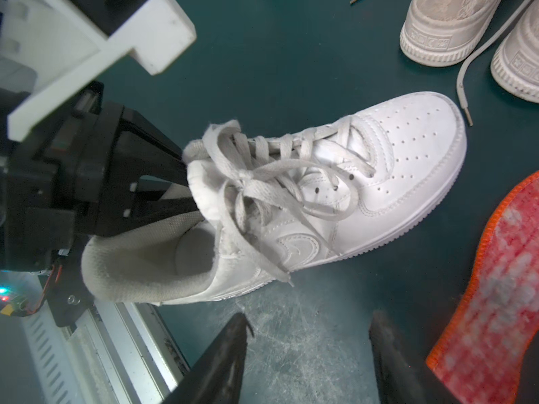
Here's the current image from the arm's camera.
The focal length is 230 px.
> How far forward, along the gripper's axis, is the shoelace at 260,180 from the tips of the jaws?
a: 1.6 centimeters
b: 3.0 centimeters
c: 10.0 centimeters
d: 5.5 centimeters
d: 5.5 centimeters
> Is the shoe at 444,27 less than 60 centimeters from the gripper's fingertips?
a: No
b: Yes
b: Yes
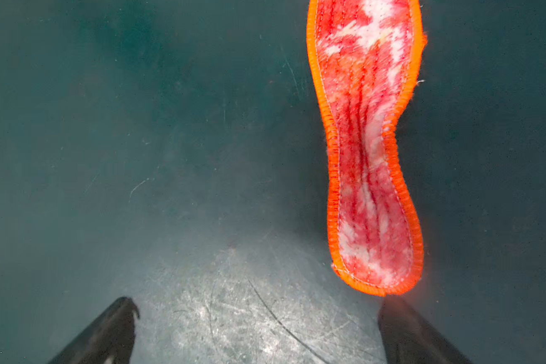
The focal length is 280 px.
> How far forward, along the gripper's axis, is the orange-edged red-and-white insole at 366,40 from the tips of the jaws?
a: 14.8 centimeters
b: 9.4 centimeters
a: 14.8 centimeters
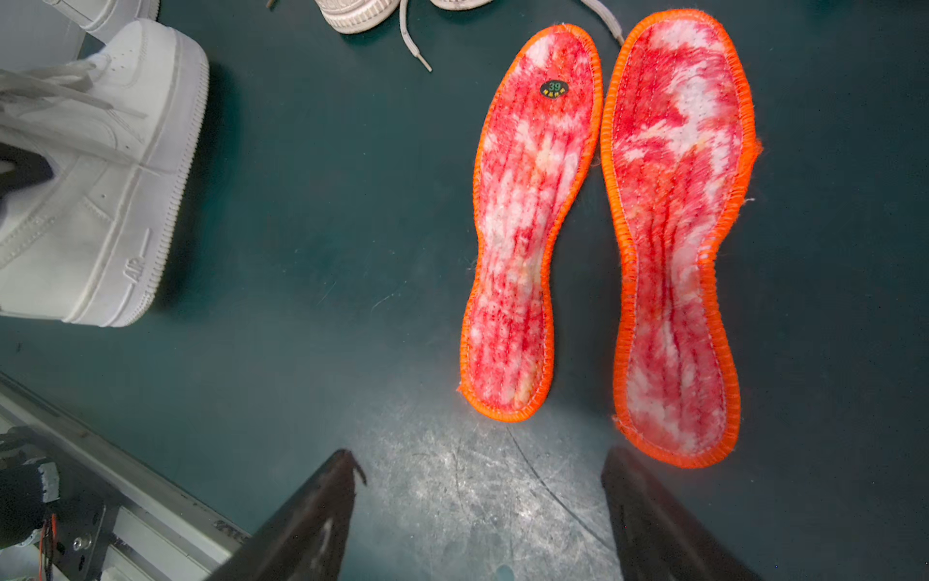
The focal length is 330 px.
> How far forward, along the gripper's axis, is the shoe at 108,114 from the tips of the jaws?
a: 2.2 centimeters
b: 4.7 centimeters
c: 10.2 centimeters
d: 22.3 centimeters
d: 22.3 centimeters
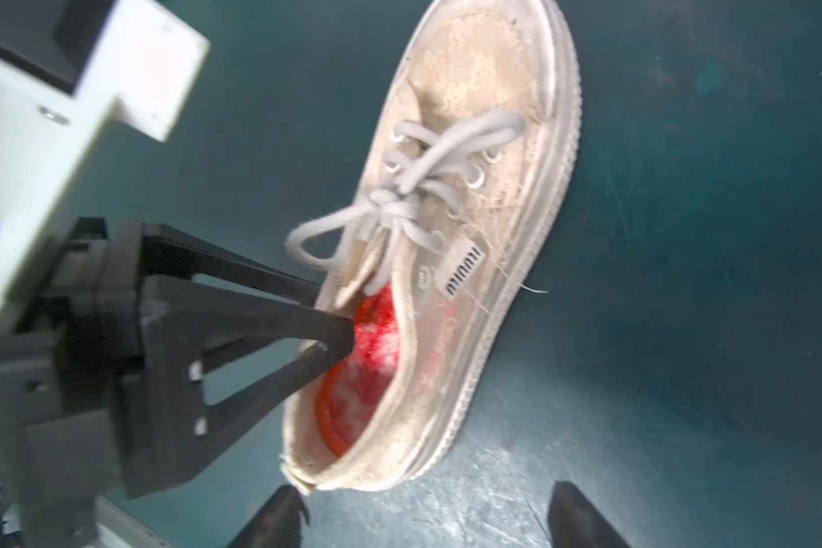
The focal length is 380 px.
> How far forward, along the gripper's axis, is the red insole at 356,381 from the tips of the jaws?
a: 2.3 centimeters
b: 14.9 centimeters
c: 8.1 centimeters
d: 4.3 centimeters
c: 8.1 centimeters
